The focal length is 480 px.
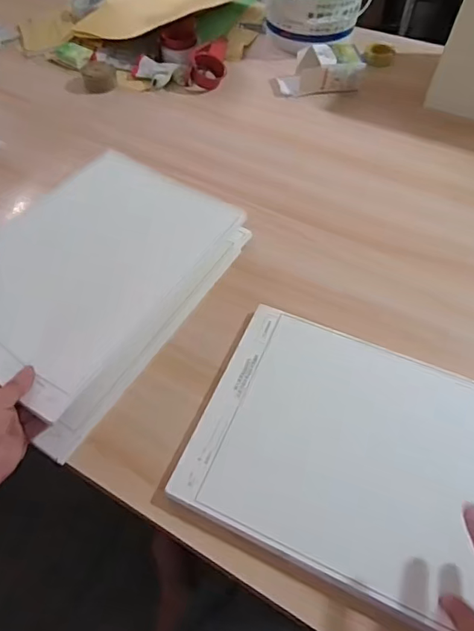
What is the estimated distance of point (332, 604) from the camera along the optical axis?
1.539 feet

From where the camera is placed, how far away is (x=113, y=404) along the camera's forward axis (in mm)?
558

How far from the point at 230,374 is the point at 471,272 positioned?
37.3 centimetres

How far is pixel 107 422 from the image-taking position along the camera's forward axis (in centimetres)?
54.8

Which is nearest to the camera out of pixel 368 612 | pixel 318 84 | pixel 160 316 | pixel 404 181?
pixel 368 612

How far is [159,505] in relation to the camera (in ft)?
1.676

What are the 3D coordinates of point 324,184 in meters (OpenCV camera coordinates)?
(0.143, -0.220, 0.770)

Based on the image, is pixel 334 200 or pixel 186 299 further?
pixel 334 200

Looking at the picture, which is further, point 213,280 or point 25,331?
point 213,280

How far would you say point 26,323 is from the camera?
54.8cm

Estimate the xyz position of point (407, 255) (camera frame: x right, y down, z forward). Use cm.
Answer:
(25.2, -9.4, 70.9)

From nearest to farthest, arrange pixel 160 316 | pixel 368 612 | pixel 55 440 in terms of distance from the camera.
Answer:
pixel 368 612, pixel 55 440, pixel 160 316

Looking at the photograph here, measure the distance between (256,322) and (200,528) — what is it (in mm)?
239

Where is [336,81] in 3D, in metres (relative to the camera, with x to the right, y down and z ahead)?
(0.198, -0.475, 0.917)

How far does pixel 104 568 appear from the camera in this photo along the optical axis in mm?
1277

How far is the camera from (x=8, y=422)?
18.85 inches

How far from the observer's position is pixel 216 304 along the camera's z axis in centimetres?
71.9

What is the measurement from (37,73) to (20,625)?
47.89 inches

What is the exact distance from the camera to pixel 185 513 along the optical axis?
1.663 ft

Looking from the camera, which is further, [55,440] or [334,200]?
[334,200]

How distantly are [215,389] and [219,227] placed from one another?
216 mm

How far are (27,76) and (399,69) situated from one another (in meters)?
0.778

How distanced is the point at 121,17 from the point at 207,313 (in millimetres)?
800
